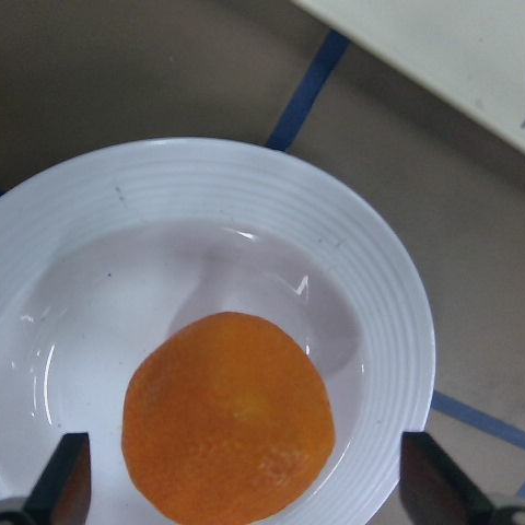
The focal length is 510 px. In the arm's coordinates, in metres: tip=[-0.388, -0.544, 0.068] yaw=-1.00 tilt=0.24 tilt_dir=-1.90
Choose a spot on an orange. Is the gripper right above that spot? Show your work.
Orange: pixel (228, 426)
Going straight down, the gripper lands at: (237, 438)
Error right in the picture ~ -0.003 m
Error up in the picture ~ 0.003 m
Picture right, in the arm's axes = (cos(yaw), sin(yaw)) = (cos(-1.00), sin(-1.00)) = (0.540, -0.841)
Picture up, in the arm's axes = (-sin(yaw), cos(yaw)) = (0.841, 0.540)
Move = error right * picture right + error up * picture up = -0.003 * (0.540, -0.841) + 0.003 * (0.841, 0.540) = (0.001, 0.004) m
New position = tip + move = (-0.388, -0.544) + (0.001, 0.004) = (-0.387, -0.540) m
Distance to move = sqrt(0.001**2 + 0.004**2) = 0.004 m
Lined up (within 0.02 m)? 0.004 < 0.02, so yes
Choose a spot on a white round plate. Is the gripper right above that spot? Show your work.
White round plate: pixel (136, 240)
Going straight down, the gripper lands at: (237, 438)
Error right in the picture ~ -0.028 m
Error up in the picture ~ 0.055 m
Picture right, in the arm's axes = (cos(yaw), sin(yaw)) = (cos(-1.00), sin(-1.00)) = (0.540, -0.841)
Picture up, in the arm's axes = (-sin(yaw), cos(yaw)) = (0.841, 0.540)
Move = error right * picture right + error up * picture up = -0.028 * (0.540, -0.841) + 0.055 * (0.841, 0.540) = (0.031, 0.053) m
New position = tip + move = (-0.388, -0.544) + (0.031, 0.053) = (-0.357, -0.491) m
Distance to move = sqrt(0.031**2 + 0.053**2) = 0.061 m
Lined up (within 0.02 m)? 0.061 >= 0.02, so no
